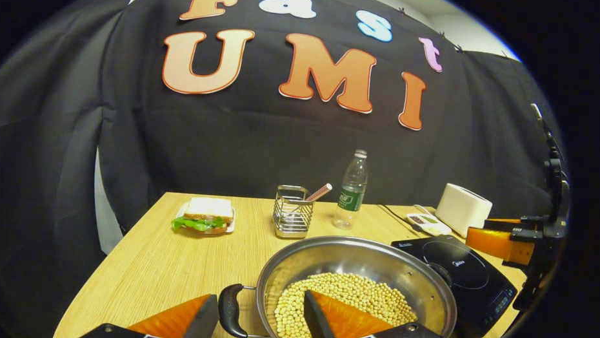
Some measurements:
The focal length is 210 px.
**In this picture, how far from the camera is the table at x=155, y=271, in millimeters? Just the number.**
234

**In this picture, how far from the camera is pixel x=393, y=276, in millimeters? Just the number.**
288

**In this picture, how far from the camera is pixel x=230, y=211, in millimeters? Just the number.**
436

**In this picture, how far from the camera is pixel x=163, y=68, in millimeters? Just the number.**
523

